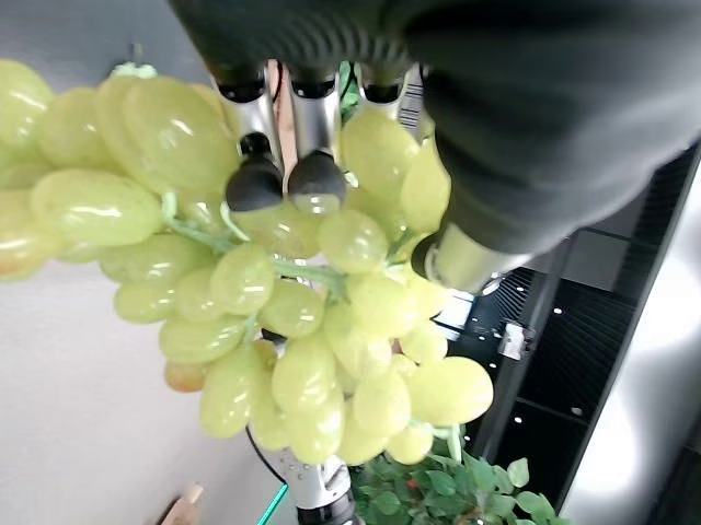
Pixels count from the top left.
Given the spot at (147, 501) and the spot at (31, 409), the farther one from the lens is the spot at (147, 501).
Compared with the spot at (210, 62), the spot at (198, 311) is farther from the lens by 0.029 metres.
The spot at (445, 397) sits 0.135 metres from the camera.
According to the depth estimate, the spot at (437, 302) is 0.126 metres from the camera.
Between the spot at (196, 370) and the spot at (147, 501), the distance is 0.666 metres.
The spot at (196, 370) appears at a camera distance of 0.132 metres.
